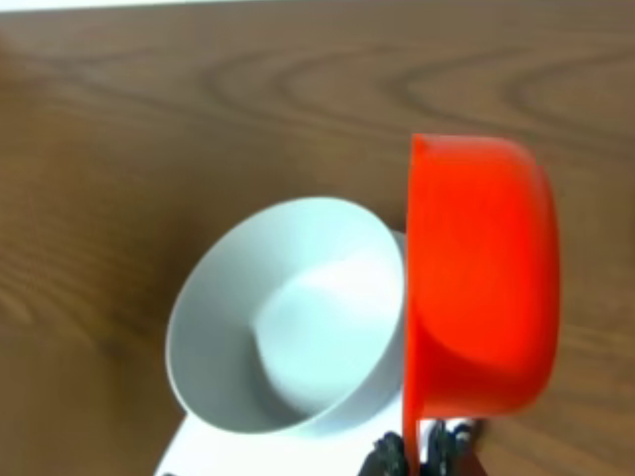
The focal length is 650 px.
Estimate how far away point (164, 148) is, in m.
0.538
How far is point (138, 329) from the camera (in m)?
0.438
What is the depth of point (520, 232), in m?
0.094
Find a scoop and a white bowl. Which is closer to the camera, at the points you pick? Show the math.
Scoop: at (480, 317), depth ≈ 9.1 cm
White bowl: at (285, 321), depth ≈ 34.4 cm
Depths: 9.1 < 34.4
Closer to the camera: scoop
